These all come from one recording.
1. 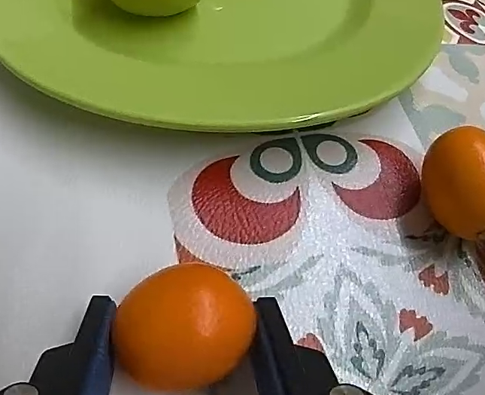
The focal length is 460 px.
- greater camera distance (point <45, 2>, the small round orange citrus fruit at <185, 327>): Point <45, 2>.
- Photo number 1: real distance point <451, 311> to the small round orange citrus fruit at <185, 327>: 90 millimeters.
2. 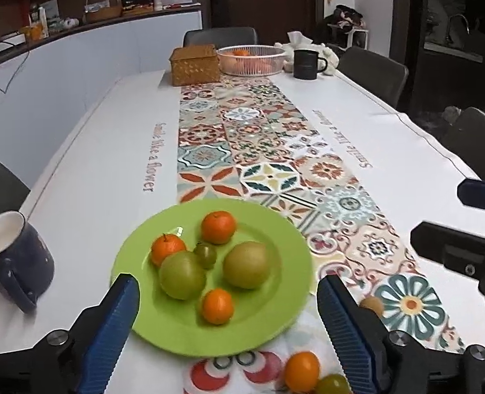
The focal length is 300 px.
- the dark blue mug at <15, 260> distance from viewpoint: 251 millimeters.
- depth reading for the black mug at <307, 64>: 914 millimeters.
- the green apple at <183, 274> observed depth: 273 millimeters.
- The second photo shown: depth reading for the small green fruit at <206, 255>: 316 millimeters.
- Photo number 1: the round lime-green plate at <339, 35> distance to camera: 186 millimeters.
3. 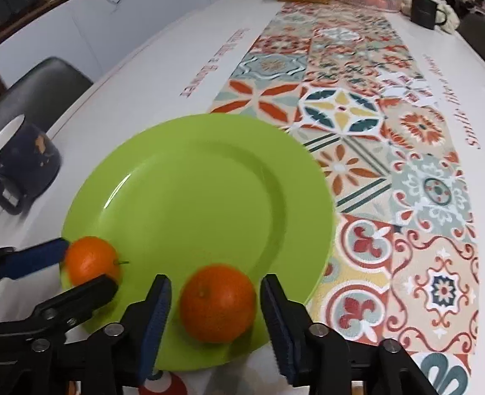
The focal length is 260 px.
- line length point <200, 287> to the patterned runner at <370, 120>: 241 millimeters.
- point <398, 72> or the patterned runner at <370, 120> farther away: Point <398, 72>.
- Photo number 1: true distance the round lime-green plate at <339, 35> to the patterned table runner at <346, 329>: 120 millimeters.
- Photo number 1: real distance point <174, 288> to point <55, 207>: 60 millimeters.
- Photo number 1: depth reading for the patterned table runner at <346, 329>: 131 millimeters.
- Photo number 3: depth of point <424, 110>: 248 millimeters.
